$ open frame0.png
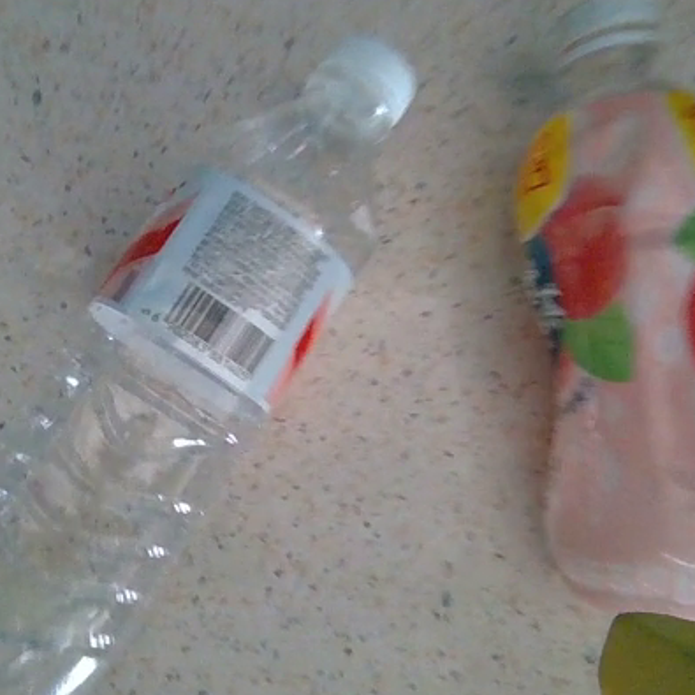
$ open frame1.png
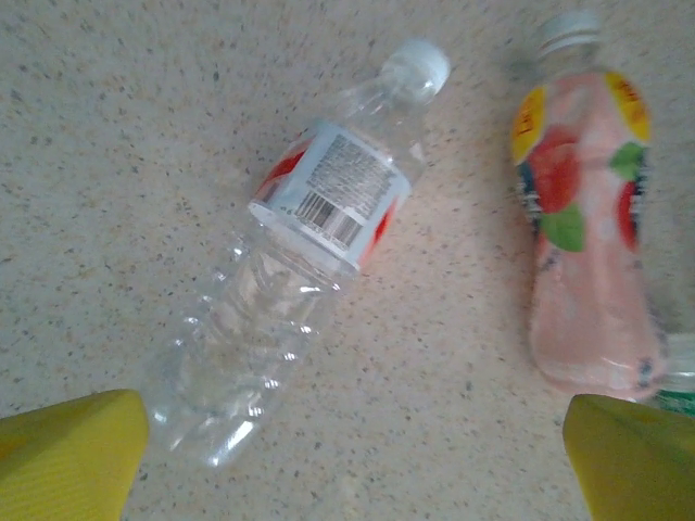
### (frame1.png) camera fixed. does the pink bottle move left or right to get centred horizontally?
left

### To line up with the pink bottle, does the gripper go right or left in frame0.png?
right

